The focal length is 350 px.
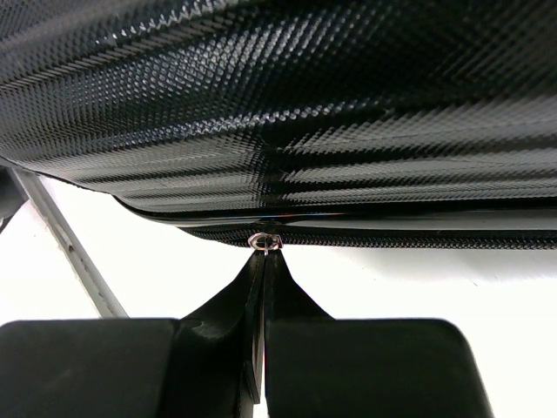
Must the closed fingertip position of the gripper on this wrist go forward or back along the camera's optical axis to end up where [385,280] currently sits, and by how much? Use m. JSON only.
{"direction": "forward", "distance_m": 0.084}

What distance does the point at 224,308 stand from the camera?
8.4 cm

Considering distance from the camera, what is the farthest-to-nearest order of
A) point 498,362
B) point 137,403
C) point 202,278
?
point 202,278, point 498,362, point 137,403

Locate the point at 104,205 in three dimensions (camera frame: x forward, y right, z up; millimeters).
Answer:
(353, -181, 2)

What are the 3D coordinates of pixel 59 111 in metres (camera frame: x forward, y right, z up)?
(0.087, -0.056, 0.024)

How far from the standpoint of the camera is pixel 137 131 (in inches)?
3.43

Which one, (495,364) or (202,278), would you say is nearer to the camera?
(495,364)

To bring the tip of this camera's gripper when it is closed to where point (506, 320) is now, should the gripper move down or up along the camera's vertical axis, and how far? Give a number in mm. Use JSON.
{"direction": "down", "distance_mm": 48}

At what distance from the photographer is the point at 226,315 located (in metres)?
0.079

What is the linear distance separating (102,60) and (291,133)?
0.043m

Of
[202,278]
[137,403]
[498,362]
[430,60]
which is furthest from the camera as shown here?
[202,278]

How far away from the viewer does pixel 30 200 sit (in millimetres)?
414

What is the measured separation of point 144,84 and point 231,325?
54 mm

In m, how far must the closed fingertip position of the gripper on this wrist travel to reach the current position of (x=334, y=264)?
0.111

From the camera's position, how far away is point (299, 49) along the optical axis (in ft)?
0.206

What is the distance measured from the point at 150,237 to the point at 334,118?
0.281 metres

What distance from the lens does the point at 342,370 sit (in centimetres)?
3.1

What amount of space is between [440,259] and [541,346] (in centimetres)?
7.0

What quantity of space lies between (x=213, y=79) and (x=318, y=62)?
22 millimetres

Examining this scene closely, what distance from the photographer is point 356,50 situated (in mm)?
61

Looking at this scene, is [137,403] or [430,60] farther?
[430,60]

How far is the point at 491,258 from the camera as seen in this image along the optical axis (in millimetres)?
212

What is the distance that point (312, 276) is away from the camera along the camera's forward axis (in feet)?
0.831

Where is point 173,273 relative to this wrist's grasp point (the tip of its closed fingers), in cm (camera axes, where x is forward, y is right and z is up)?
(15.1, -8.8, -3.9)

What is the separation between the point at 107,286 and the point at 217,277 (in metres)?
0.124

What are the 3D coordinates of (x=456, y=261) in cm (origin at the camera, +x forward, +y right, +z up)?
(21.9, 11.2, -3.5)

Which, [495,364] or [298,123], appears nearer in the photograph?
[298,123]
